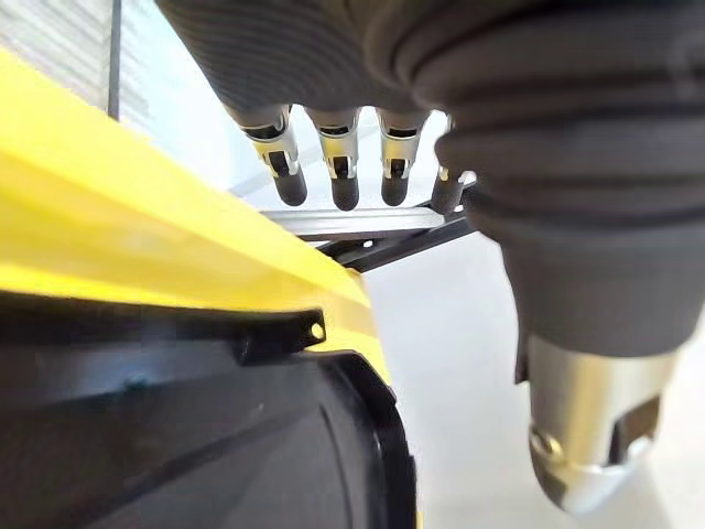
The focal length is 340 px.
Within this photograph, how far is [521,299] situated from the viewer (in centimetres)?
7.0

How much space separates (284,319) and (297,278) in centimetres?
3.9

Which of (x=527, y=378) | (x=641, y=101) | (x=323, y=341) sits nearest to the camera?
(x=641, y=101)

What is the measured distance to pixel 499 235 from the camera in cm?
6.2

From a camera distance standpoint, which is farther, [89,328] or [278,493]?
[278,493]

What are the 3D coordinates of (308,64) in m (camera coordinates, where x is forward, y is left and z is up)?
(0.077, 0.011, 0.049)

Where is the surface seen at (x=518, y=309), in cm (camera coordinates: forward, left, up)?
(7.4, -3.4, -0.6)

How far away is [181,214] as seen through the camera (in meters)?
0.10

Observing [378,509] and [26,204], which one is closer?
[26,204]

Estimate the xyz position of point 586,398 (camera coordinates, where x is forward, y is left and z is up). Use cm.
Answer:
(7.5, -4.9, -2.5)

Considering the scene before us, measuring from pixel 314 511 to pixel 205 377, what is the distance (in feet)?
0.18

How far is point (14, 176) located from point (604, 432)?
13.3 centimetres

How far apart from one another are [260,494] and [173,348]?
0.04 meters

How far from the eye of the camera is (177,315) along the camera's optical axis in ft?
0.28

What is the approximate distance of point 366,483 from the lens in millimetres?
128

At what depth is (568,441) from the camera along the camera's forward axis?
85mm

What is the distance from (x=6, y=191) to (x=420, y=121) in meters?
0.12

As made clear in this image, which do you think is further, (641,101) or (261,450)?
(261,450)

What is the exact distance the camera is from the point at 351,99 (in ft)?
0.29

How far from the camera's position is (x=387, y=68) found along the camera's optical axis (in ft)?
0.20

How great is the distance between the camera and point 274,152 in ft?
0.46

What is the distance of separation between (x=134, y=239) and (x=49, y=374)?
34 millimetres

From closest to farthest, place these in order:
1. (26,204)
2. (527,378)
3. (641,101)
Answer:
(641,101), (26,204), (527,378)
